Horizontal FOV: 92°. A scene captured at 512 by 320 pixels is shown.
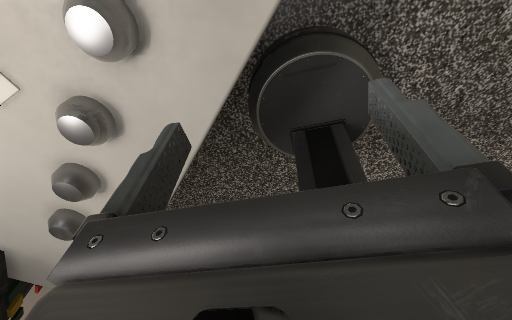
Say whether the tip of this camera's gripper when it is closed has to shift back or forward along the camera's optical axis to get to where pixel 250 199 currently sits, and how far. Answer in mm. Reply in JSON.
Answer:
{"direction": "back", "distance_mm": 81}

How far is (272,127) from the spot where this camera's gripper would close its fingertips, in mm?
923

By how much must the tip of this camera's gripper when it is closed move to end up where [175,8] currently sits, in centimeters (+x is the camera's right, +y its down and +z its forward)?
(-11.9, -18.3, 19.3)

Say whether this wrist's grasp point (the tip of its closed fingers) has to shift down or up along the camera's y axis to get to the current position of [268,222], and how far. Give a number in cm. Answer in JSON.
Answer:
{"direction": "down", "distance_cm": 4.1}

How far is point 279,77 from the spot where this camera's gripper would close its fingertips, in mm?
830

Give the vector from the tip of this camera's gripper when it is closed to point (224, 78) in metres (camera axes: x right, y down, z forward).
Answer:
(-0.059, -0.106, 0.251)

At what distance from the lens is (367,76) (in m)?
0.908

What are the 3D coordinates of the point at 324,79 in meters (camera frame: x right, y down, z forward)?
(0.254, -0.298, 0.923)

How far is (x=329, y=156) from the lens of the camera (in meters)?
0.881

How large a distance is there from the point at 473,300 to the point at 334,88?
986 millimetres

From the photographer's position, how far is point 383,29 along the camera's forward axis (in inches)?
40.79

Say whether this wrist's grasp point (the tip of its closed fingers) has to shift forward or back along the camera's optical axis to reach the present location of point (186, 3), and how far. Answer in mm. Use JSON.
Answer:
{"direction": "forward", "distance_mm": 188}

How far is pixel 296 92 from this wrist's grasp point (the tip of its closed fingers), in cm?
85.6

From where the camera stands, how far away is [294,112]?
101.4 cm

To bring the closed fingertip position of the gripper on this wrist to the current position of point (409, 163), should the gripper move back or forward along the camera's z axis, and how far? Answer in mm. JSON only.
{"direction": "back", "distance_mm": 53}

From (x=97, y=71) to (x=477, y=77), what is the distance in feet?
4.868

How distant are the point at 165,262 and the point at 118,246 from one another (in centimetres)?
1.8

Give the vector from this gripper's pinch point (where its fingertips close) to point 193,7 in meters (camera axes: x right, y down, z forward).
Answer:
(-0.094, -0.183, 0.191)

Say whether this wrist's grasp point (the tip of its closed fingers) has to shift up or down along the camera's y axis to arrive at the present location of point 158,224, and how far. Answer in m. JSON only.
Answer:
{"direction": "down", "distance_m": 0.044}

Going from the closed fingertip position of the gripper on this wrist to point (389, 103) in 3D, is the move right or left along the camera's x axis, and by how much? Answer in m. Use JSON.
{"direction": "right", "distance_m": 0.051}
